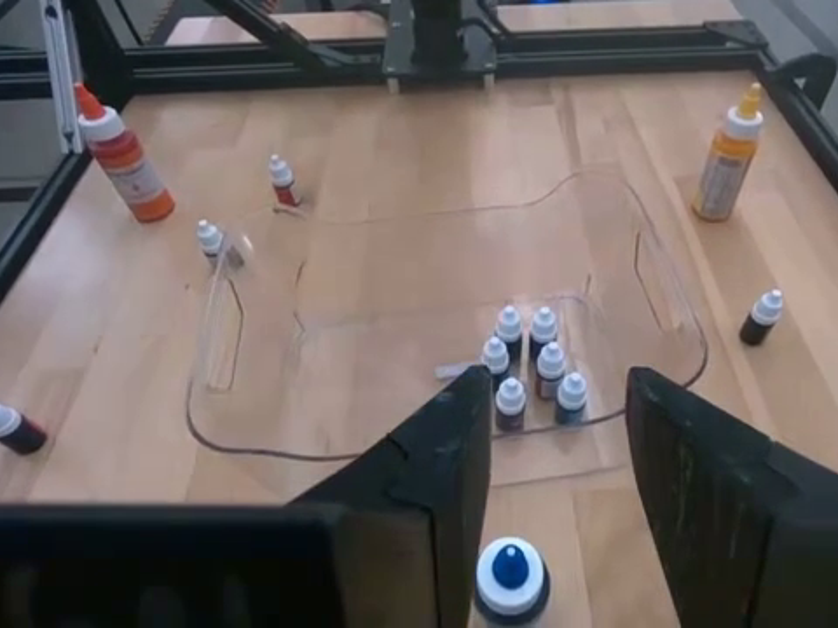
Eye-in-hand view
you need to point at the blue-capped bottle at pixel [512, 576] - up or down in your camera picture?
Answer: down
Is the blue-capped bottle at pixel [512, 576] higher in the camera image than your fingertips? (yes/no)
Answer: no
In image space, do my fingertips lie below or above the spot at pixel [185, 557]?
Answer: above
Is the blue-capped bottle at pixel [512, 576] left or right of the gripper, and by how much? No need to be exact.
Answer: 8 millimeters to the left
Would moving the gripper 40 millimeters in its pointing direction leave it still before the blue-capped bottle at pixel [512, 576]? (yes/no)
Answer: yes
